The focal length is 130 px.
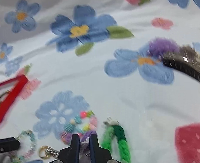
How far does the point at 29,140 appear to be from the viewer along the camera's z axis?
0.19 meters

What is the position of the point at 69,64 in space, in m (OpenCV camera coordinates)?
(-0.080, -0.047, 0.346)

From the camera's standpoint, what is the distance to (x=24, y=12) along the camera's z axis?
0.49m

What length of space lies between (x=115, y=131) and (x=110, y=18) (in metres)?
0.45

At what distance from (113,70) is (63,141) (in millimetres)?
165

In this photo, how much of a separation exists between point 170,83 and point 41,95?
0.885 ft

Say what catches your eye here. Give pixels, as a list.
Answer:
- purple hair tie (88, 135)
- green braided cord (120, 140)

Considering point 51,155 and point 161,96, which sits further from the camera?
point 161,96

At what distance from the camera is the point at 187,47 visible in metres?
0.23

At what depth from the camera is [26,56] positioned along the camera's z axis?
47.7 centimetres

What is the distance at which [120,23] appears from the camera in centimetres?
45.1

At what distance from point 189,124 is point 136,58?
184 millimetres

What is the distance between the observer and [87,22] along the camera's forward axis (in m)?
0.50

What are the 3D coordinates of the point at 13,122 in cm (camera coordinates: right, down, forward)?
(-19.2, 8.7, 24.1)

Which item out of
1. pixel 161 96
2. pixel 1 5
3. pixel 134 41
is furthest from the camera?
pixel 1 5

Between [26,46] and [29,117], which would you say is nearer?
[29,117]

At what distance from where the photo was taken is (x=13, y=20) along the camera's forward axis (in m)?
0.49

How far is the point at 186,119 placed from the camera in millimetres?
153
